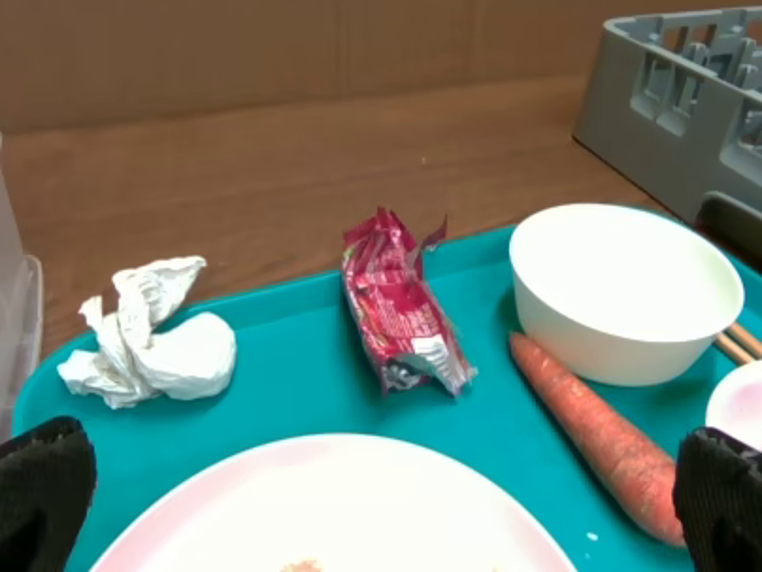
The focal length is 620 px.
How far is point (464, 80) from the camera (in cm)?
67.3
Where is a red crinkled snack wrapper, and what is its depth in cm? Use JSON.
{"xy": [412, 346], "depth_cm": 32.4}
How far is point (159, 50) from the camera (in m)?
0.556
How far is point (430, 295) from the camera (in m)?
0.355
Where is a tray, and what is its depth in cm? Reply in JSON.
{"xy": [302, 391], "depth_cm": 31.1}
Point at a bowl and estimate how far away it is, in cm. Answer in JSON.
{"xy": [630, 291], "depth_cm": 35.0}
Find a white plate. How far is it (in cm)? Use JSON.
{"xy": [353, 503], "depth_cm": 25.0}
